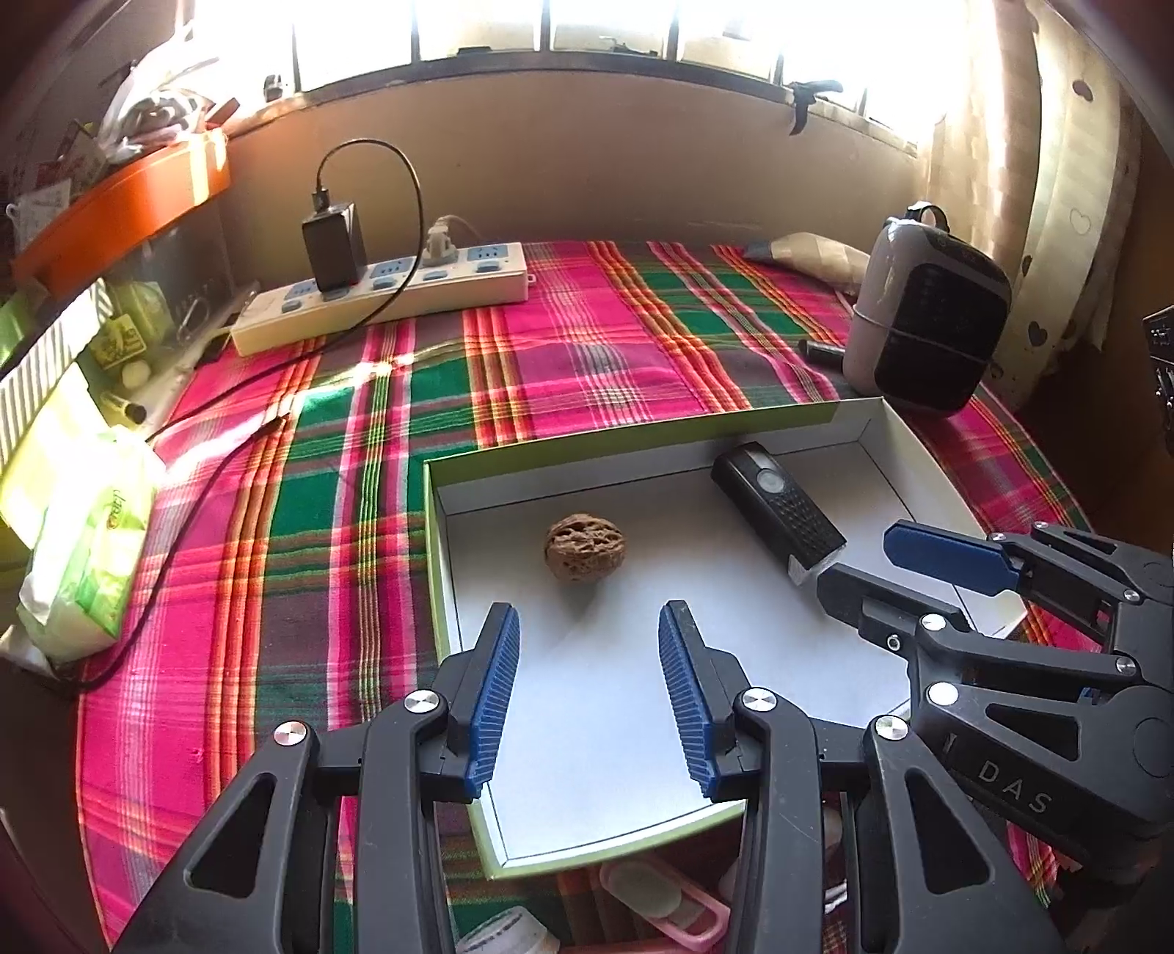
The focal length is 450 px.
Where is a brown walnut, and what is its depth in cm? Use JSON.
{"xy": [584, 547], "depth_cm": 15.9}
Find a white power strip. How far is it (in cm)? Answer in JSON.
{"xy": [378, 293], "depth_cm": 28.7}
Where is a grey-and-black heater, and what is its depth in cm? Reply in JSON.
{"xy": [928, 323], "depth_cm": 20.6}
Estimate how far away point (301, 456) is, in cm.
21.4
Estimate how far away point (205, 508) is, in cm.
18.7
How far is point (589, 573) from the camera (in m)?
0.163
